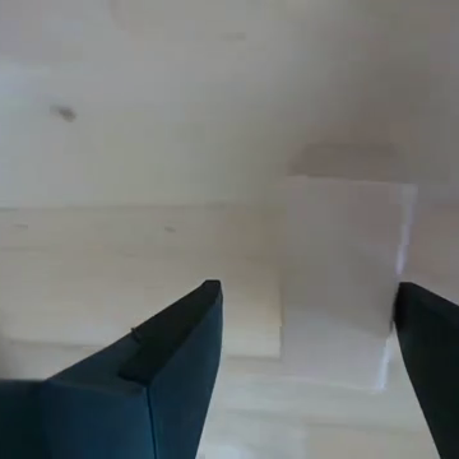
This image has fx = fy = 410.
[request] the tan block, width
Use cm.
[reply] 2.9 cm.
[request] From this vantage point, how far off is the tan block?
[A] 17.6 cm
[B] 10.5 cm
[reply] B
